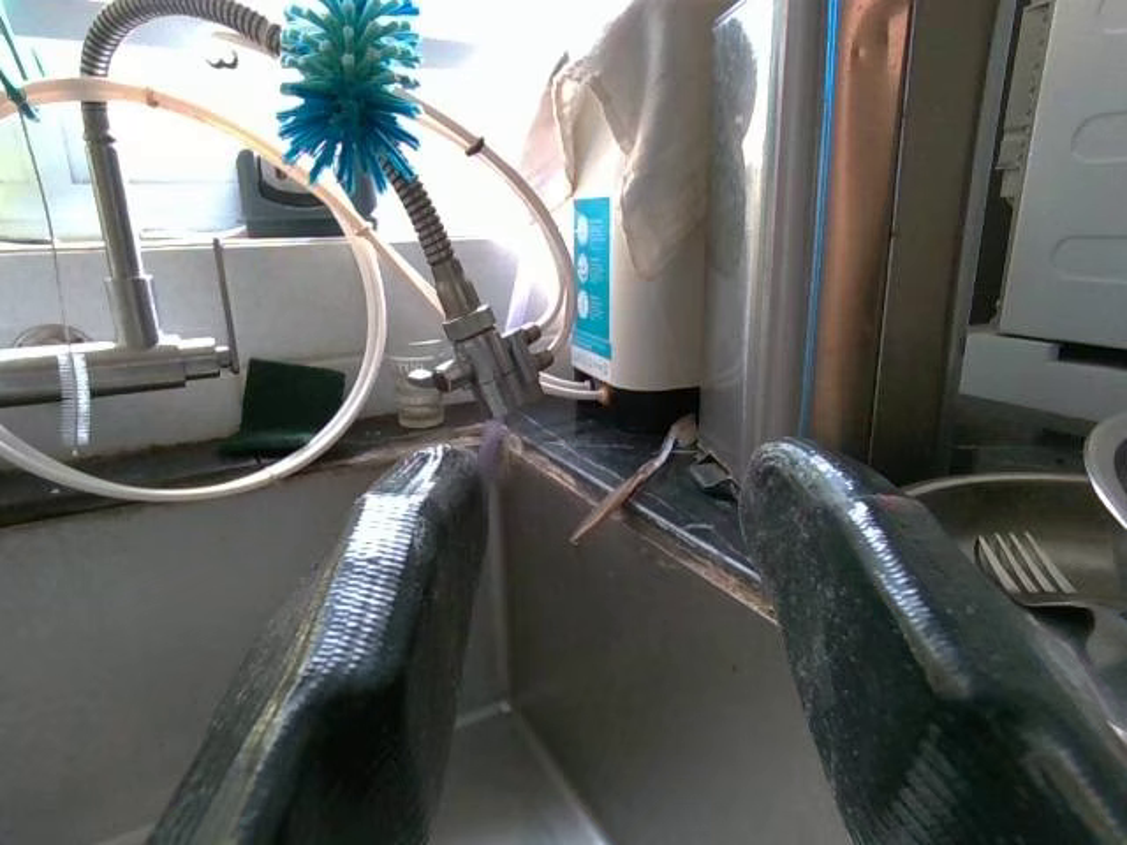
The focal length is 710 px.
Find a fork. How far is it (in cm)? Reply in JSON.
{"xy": [1011, 558], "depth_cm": 26.4}
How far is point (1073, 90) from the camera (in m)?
0.512
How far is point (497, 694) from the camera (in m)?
0.532
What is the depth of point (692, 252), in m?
0.397
